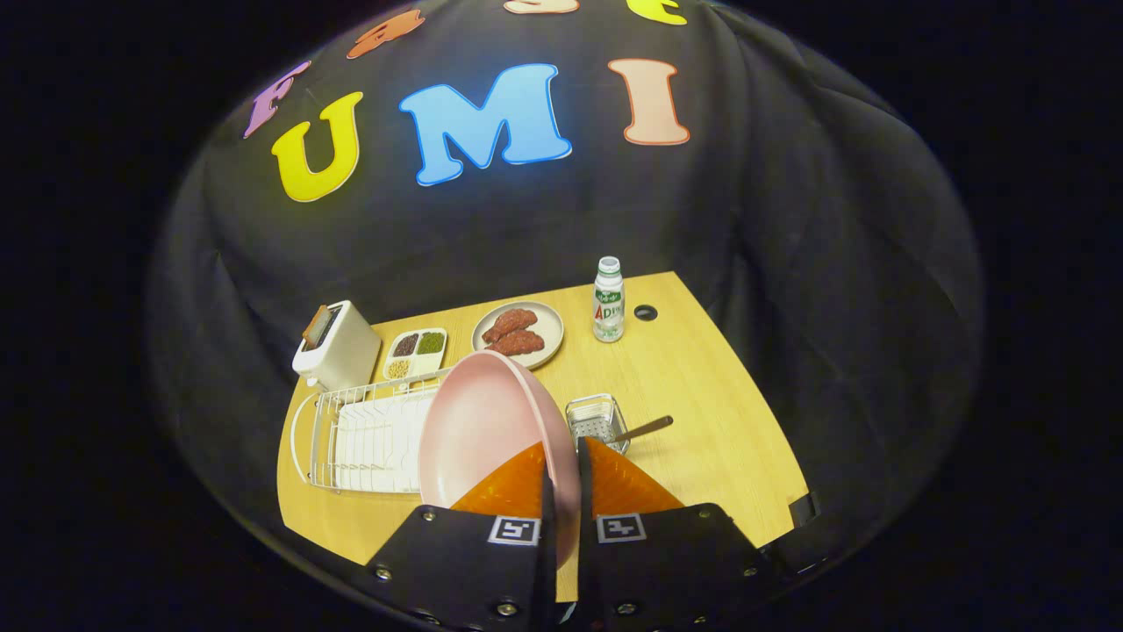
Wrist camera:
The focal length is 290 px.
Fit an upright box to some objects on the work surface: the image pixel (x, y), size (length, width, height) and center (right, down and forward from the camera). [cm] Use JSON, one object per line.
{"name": "white plate", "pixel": [549, 326], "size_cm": [18.8, 18.4, 3.3], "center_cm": [-8.8, 5.0, 61.5]}

